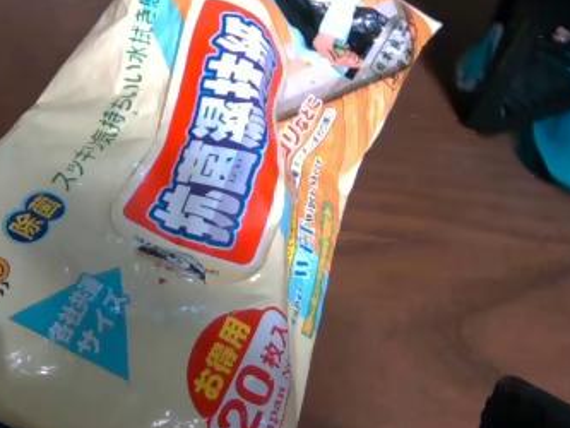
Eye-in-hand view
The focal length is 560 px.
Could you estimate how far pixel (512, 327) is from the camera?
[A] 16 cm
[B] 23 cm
[B] 23 cm
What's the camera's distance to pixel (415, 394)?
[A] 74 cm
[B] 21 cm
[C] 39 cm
[B] 21 cm
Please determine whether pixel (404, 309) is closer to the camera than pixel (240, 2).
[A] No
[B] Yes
[A] No
